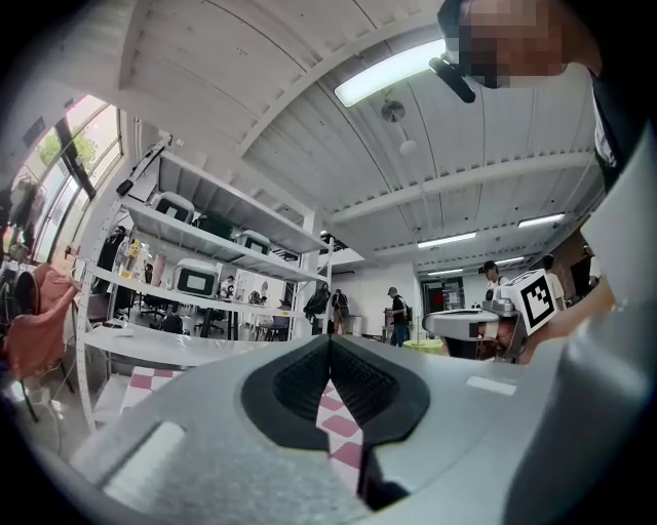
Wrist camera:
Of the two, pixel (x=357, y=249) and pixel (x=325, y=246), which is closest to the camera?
pixel (x=325, y=246)
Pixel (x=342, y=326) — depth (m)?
around 5.2 m
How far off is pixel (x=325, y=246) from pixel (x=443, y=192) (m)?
around 2.2 m
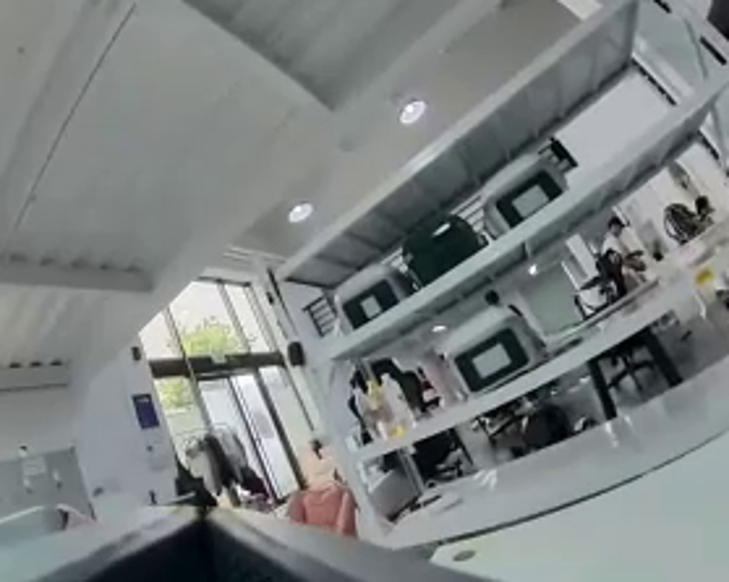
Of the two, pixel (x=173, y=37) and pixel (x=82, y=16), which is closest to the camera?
pixel (x=82, y=16)
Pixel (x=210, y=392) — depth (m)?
around 5.7 m
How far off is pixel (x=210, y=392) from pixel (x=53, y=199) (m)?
around 4.5 m
